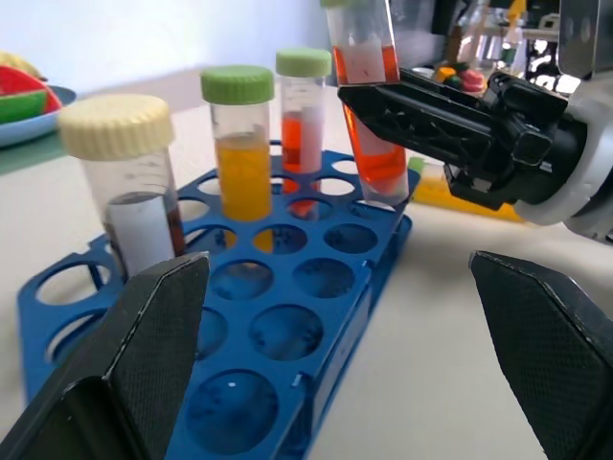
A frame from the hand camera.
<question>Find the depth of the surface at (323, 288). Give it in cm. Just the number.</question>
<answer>18.1</answer>
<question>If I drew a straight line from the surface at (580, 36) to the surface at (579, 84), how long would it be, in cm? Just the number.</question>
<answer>2.3</answer>
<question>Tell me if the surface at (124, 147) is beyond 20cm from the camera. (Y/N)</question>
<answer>N</answer>
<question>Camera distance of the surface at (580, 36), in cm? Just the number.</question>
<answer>16.9</answer>
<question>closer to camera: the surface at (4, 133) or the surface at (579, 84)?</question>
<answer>surface at (579, 84)</answer>
